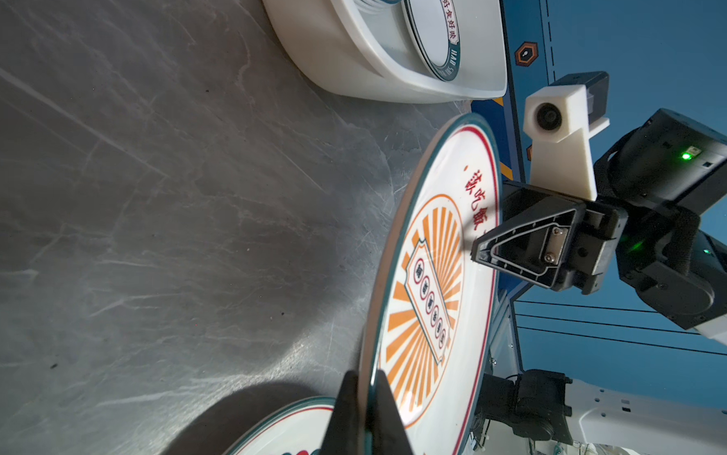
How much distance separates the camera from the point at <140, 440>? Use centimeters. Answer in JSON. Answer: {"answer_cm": 14.8}
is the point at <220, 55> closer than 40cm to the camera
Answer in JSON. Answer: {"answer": true}
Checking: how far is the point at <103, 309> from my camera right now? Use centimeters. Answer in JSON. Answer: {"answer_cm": 14.1}
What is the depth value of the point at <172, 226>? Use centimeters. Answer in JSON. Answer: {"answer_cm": 16.6}
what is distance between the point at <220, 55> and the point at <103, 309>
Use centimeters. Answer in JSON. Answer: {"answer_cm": 16.4}
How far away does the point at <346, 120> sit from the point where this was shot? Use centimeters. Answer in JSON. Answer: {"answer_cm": 29.1}
